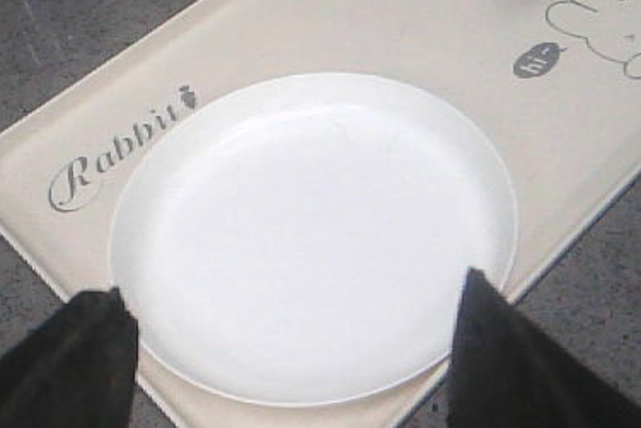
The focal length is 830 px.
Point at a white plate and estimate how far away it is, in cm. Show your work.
Pixel: (300, 231)
Edges: (111, 239), (515, 239)
Span in the image = 515 − 111 = 404 px
Real span ≈ 18.1 cm
Depth = focal length × real span / span in the image = 830 × 18.1 / 404 = 37.2 cm
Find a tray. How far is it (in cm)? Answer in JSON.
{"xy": [577, 31], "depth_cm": 45.6}
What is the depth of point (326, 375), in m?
0.339
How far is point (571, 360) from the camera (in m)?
0.096
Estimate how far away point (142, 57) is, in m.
0.491
